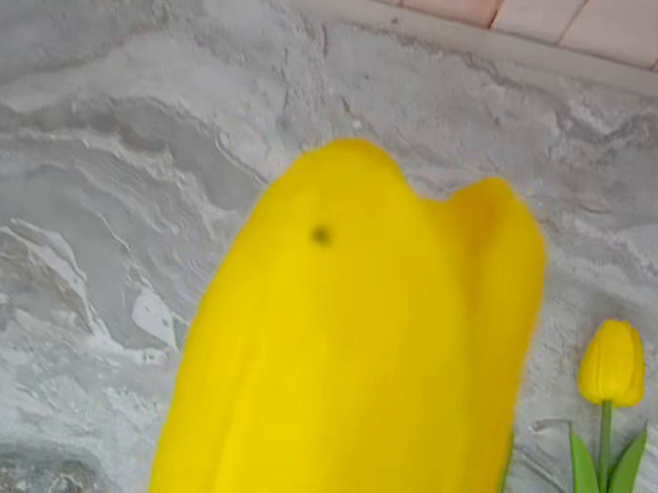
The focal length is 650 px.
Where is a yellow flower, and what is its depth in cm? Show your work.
Pixel: (613, 356)
Edges: (609, 402), (618, 319)
Apparent span = sqrt((618 - 609)^2 + (402 - 319)^2) = 83 px
Real span: about 4.4 cm
Depth = focal length * real span / apparent span = 650 * 4.4 / 83 = 34.5 cm
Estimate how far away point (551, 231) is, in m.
0.406
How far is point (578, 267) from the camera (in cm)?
40.2
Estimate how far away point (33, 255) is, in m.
0.385
